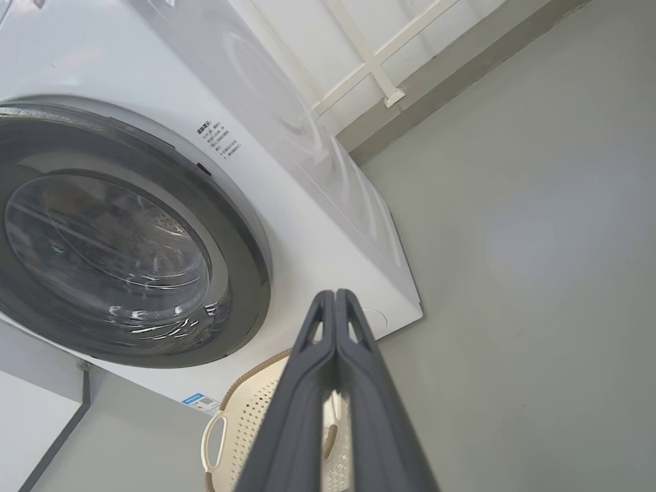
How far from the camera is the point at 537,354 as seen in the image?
0.461 m

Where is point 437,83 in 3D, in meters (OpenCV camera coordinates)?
(0.346, -0.517, 1.070)

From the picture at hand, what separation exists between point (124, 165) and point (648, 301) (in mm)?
638

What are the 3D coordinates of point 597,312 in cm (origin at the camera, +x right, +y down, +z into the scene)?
(35.5, 8.8, 44.6)

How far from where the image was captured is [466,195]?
2.502 feet

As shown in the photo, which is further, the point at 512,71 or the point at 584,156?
the point at 512,71

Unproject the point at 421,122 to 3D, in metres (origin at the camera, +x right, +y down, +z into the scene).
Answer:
(0.314, -0.415, 1.139)

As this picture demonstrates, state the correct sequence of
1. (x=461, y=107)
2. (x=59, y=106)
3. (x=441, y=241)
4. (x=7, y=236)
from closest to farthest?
(x=59, y=106), (x=7, y=236), (x=441, y=241), (x=461, y=107)

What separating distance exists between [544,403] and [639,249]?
250 mm

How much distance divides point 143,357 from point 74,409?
136.2cm

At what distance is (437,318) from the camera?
0.604 m

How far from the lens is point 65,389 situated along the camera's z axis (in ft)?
4.881

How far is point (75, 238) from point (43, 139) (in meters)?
0.199

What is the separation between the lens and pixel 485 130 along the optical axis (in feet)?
2.884

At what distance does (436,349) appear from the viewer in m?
0.566

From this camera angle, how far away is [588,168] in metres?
0.595

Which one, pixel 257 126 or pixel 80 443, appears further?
pixel 80 443

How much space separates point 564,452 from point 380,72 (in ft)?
3.577

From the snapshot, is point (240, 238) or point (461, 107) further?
point (461, 107)

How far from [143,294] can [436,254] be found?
1.832 ft

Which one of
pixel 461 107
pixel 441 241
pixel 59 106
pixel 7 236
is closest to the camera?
pixel 59 106

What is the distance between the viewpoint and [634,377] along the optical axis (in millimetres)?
377

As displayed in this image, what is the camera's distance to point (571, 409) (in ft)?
1.306
